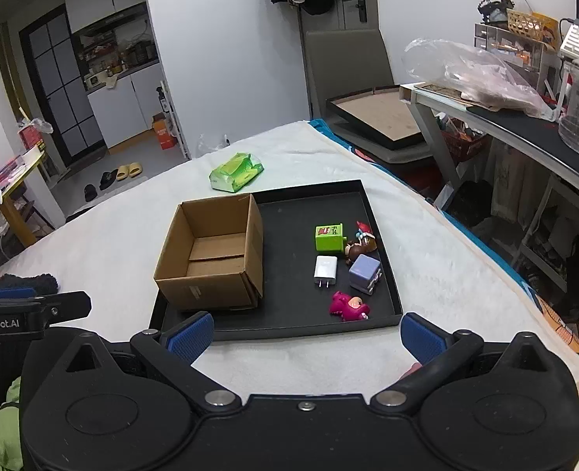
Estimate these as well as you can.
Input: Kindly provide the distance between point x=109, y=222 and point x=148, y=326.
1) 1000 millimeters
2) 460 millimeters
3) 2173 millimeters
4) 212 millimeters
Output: 2)
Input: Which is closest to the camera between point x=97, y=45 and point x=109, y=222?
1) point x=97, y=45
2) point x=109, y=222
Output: 2)
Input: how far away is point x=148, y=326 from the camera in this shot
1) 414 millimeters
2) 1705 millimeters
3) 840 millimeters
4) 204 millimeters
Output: 1)
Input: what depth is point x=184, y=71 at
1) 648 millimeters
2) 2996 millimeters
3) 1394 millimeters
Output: 3)
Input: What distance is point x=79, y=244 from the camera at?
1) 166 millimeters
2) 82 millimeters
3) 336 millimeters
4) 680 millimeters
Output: 4)
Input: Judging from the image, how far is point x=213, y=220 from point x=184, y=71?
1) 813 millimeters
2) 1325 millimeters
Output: 2)
